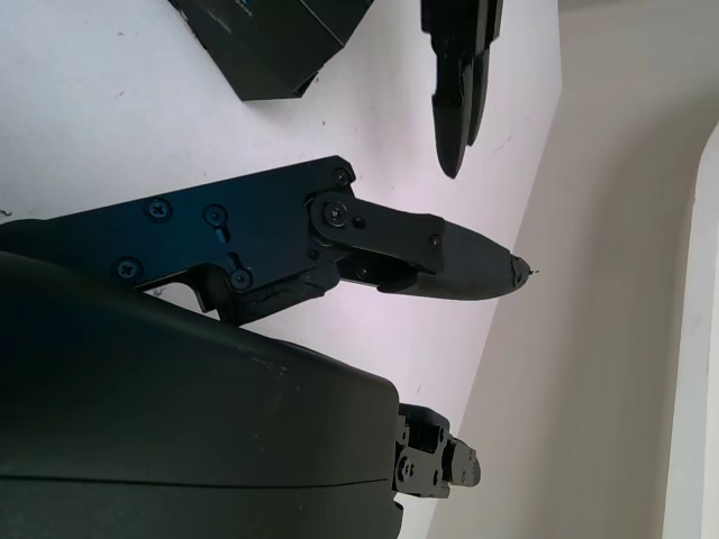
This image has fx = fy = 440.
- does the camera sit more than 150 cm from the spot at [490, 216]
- No.
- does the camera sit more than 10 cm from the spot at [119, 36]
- Yes.
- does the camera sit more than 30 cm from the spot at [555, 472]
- Yes.
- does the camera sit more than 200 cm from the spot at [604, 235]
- No.
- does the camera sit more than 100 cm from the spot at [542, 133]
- No.
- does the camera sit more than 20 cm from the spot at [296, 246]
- No.
